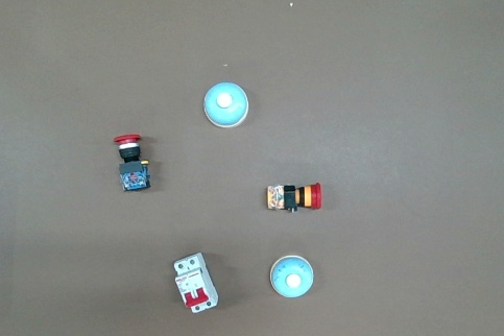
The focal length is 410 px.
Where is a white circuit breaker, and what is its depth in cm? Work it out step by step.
Pixel: (197, 289)
Edge pixels: (185, 258), (204, 309)
Span in pixels = √((204 - 185)² + (309 - 258)²) = 54 px
True span ≈ 7.6 cm
Depth = focal length × true span / span in pixels = 410 × 7.6 / 54 = 57.7 cm
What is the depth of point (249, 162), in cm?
59.6
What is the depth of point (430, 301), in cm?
61.3
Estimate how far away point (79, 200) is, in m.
0.602
